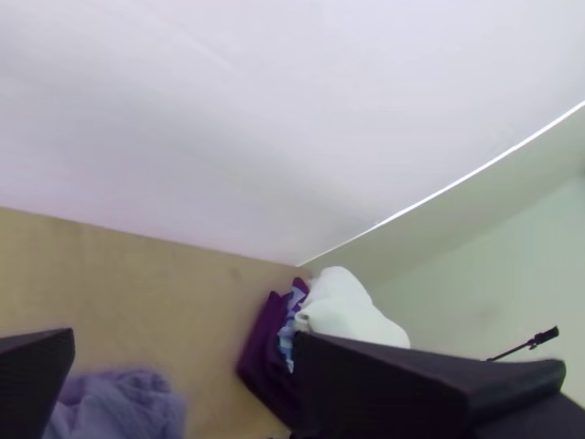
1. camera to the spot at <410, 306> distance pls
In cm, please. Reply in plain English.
From the lens, the spot at <410, 306> is about 195.7 cm away.
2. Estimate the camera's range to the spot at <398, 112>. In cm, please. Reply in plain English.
The distance between the lens and the spot at <398, 112> is 65.6 cm.
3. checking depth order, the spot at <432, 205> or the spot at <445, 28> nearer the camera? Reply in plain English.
Looking at the spot at <432, 205> and the spot at <445, 28>, what sits nearer the lens is the spot at <445, 28>.
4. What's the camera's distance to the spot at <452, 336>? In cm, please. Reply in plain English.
In this image, the depth of the spot at <452, 336> is roughly 182.3 cm.
